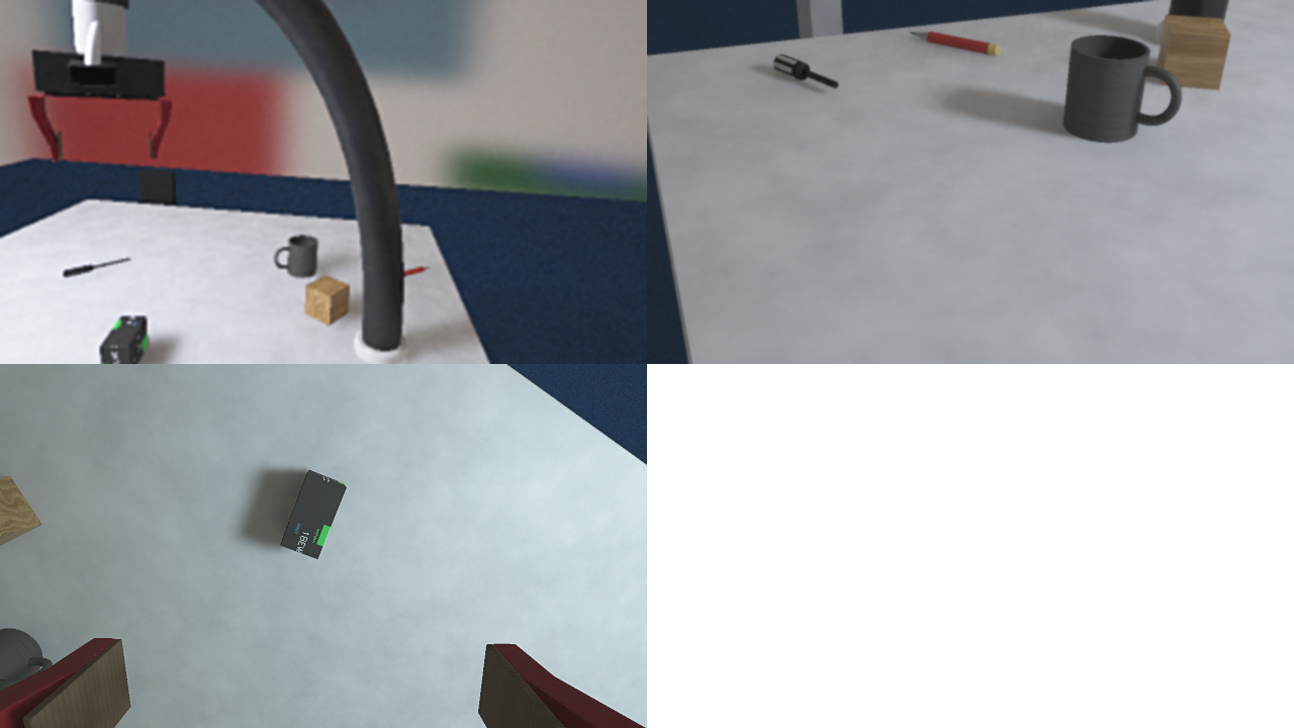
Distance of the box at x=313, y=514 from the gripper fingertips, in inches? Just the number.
10.8
